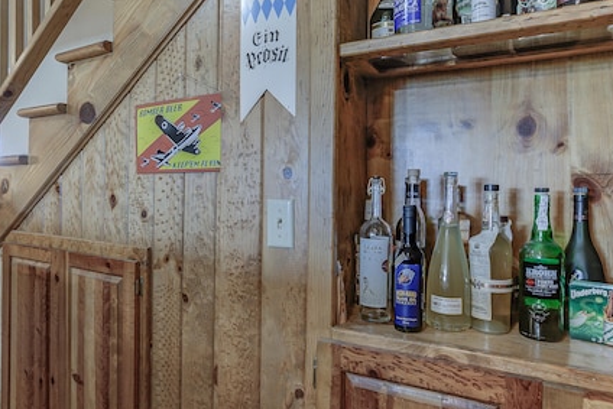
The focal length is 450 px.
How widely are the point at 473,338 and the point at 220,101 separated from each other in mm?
889

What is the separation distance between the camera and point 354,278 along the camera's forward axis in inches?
46.9

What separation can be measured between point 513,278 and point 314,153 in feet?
1.81

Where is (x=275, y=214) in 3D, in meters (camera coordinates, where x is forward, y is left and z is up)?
(1.18, 0.08, -0.03)

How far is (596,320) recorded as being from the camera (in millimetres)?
941

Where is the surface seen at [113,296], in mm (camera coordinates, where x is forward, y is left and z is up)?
(1505, 665, -317)

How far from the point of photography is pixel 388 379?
100cm

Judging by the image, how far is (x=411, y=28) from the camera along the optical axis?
3.30 feet

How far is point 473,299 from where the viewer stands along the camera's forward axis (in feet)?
3.44

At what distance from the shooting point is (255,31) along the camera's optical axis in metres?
1.19

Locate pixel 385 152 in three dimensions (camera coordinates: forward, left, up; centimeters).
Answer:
(125, -21, 15)

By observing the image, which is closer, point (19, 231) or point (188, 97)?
point (188, 97)

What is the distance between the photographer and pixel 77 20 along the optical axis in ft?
9.80

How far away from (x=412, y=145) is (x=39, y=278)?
4.97ft

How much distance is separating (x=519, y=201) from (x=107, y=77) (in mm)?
1355

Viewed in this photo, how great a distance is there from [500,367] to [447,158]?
1.71 feet

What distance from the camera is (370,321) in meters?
1.11

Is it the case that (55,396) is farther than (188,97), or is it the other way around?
(55,396)

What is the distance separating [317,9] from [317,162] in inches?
14.8

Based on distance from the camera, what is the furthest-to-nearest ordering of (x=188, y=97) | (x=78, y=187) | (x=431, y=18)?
1. (x=78, y=187)
2. (x=188, y=97)
3. (x=431, y=18)

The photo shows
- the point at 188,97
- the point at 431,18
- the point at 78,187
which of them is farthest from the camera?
the point at 78,187

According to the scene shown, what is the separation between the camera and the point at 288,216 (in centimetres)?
116

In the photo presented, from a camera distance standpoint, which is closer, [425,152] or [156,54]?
[425,152]
